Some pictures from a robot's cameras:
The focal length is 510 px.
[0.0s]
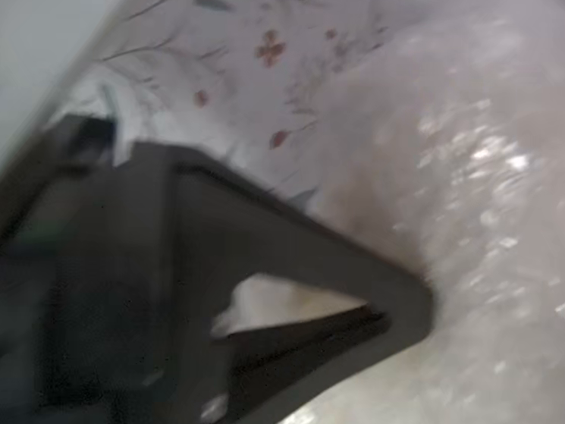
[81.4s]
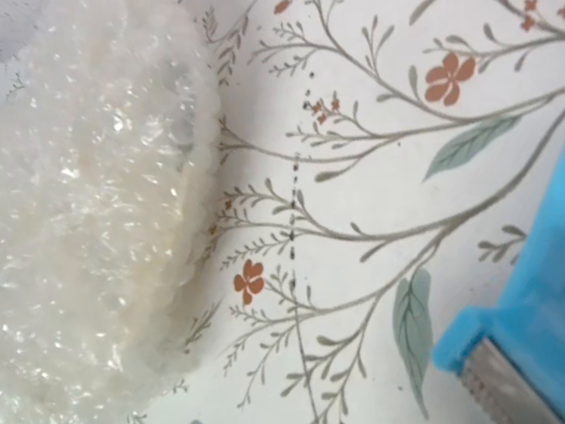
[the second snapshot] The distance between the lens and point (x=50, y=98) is 20.6 cm.
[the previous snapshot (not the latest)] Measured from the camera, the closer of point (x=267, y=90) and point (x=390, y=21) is point (x=390, y=21).
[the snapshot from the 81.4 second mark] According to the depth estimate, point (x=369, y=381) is 13.2 cm from the camera.
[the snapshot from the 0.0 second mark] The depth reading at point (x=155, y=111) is 26.6 cm.
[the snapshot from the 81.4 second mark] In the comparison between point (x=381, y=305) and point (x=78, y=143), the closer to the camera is point (x=381, y=305).
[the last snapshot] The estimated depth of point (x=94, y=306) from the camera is 17.1 cm.
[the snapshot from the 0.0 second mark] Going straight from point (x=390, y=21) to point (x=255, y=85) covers 6.7 cm.
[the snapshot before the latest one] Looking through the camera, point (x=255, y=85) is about 22.4 cm away.
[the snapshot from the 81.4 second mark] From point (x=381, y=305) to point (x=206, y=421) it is 7.6 cm.
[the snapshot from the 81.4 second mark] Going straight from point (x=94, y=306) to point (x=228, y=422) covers 5.2 cm.
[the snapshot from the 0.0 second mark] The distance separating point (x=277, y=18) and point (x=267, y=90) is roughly 2.8 cm.
